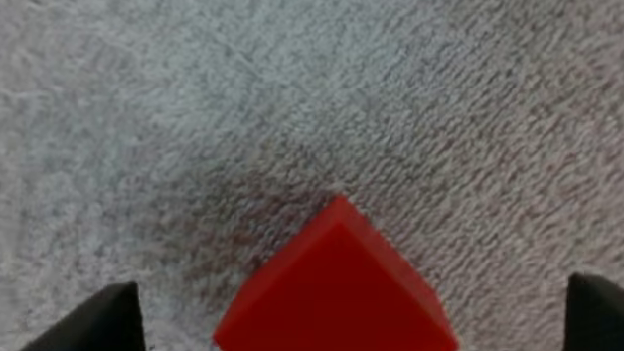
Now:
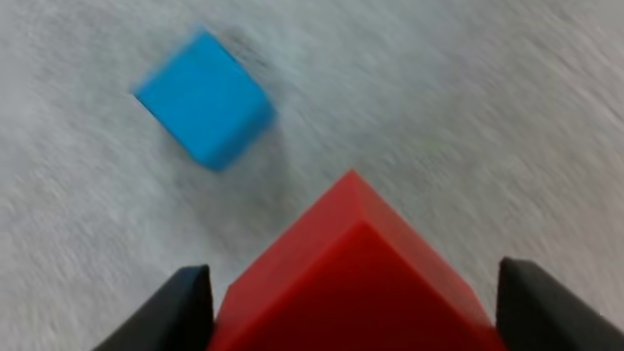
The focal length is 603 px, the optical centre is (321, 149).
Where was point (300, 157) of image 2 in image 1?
out of view
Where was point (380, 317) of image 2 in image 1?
moved
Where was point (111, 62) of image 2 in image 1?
out of view
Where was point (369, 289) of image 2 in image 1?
moved
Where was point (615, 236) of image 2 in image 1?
out of view
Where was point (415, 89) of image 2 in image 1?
out of view
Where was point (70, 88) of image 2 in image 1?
out of view
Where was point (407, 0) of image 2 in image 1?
out of view
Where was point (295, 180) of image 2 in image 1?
out of view
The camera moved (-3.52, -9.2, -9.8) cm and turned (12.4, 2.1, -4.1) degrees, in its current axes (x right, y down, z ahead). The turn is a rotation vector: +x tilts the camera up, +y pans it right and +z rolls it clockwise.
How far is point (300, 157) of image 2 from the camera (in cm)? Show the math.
In image 1: out of view, so can't triangulate
Depth by eye ≈ 27.2 cm
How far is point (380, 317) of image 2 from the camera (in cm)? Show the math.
In image 1: it moved, so can't triangulate
Depth by eye ≈ 9.4 cm
